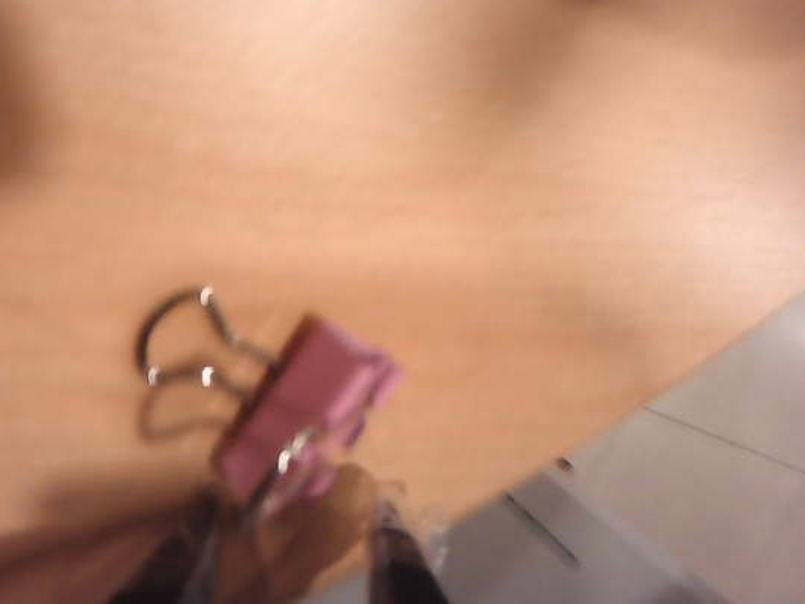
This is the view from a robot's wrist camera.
wrist frame vert delta from the gripper's centerline to the stray pink clip seen at column 306, row 402 - Up by 1.0 cm
forward reach from the jaw tips to the stray pink clip seen at column 306, row 402 - 1.2 cm
